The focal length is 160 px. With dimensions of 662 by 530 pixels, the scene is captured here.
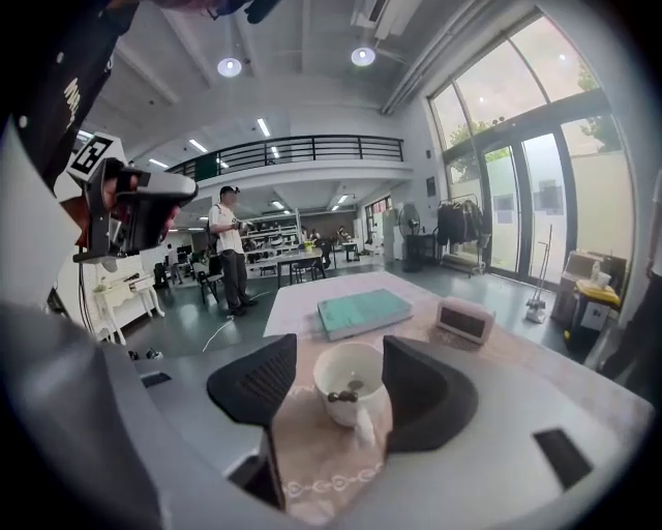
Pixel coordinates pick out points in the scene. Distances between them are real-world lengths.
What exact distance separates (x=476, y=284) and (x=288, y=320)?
10.061ft

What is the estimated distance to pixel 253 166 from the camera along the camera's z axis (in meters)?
3.58

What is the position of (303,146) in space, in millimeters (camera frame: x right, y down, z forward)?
(-887, -3136, 3632)

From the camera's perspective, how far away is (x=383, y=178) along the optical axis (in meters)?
3.97

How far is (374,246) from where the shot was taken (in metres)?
6.77

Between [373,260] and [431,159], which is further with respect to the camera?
[373,260]

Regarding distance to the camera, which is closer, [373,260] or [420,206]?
[420,206]

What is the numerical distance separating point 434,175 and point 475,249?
196.1 centimetres

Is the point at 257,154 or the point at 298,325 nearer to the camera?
the point at 298,325

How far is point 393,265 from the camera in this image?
424.4 centimetres

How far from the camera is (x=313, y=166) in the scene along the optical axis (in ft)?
11.38

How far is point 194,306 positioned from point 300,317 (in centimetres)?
346.1

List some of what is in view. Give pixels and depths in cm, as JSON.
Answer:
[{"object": "spoon", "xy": [344, 396], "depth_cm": 12.5}]

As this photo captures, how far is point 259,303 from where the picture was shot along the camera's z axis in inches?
100.07

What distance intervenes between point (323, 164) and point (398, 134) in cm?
276.6

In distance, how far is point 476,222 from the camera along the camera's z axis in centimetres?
228.9

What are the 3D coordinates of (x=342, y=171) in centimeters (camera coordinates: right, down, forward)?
(17.6, -233.8, 370.3)

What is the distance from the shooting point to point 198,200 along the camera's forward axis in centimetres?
330.4
